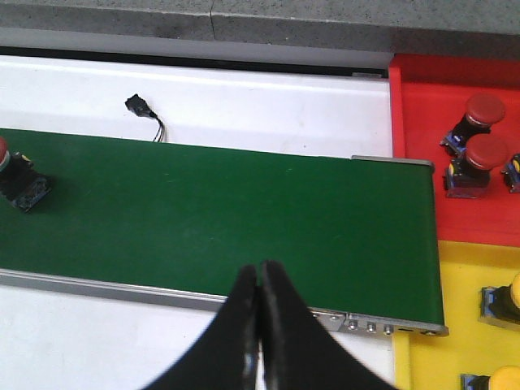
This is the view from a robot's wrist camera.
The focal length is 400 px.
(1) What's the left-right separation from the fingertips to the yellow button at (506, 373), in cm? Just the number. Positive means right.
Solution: 17.6
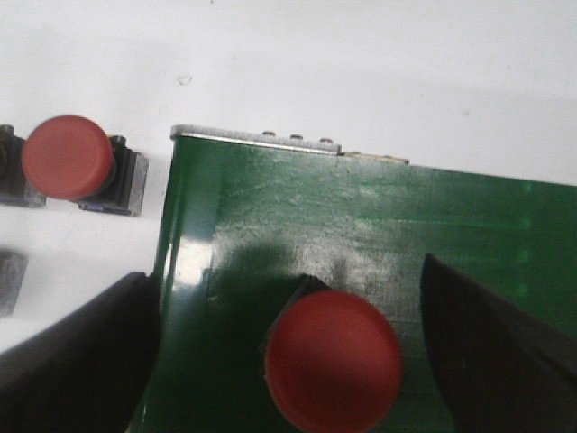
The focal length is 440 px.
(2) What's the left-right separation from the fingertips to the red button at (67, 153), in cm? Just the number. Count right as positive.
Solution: -9.7
